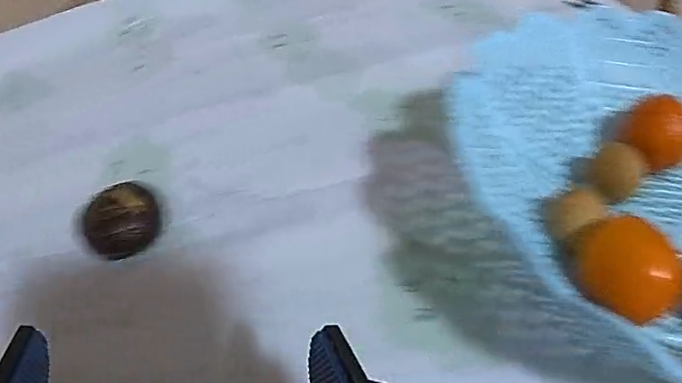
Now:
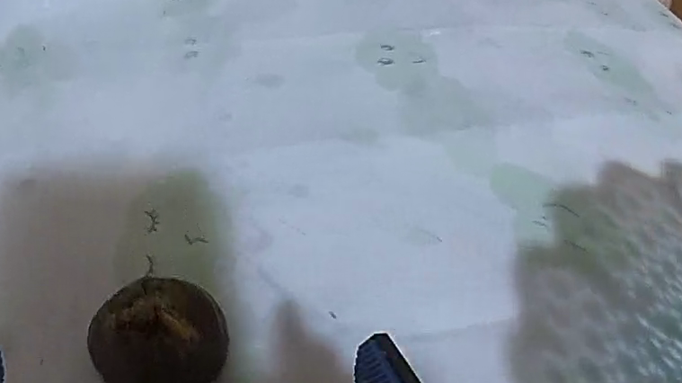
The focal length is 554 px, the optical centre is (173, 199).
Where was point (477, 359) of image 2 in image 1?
[338, 199]
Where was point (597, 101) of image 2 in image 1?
[451, 36]
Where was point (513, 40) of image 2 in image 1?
[383, 10]
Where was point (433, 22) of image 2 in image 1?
[319, 12]
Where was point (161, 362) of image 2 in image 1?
[120, 221]
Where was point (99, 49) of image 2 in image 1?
[71, 76]
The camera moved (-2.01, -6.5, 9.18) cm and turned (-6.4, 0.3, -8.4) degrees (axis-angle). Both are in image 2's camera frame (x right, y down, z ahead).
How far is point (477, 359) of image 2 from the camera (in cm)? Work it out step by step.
Same point in image 1: (338, 199)
Lens distortion: too large to triangulate
Estimated depth ≈ 14.6 cm
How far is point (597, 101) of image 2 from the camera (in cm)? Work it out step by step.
Same point in image 1: (451, 36)
Lens distortion: too large to triangulate
Estimated depth ≈ 22.1 cm
